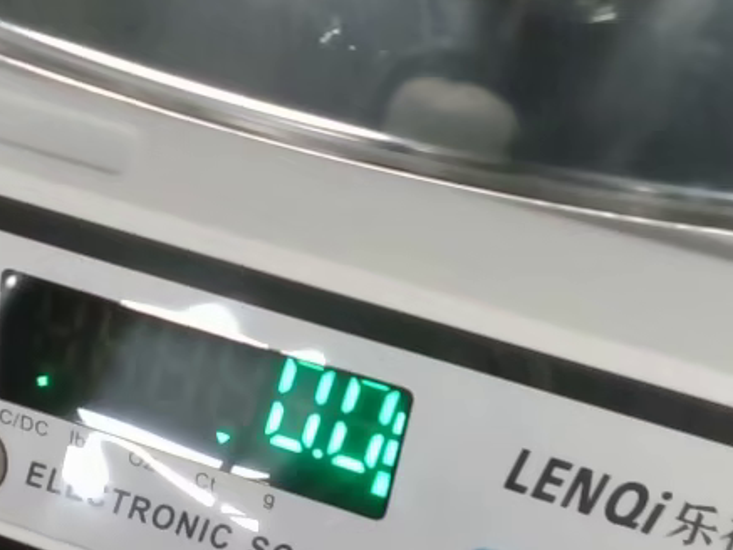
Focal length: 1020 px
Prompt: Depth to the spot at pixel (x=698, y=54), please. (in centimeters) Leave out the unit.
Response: 15.8

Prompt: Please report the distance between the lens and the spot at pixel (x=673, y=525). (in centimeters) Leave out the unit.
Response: 16.4

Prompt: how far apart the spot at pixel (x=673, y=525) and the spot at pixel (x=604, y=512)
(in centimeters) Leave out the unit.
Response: 1.1

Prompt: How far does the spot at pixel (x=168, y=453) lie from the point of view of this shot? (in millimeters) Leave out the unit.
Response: 183

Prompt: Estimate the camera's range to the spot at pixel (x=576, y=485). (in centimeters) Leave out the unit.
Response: 16.7

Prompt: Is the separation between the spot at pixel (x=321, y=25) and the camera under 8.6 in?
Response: Yes

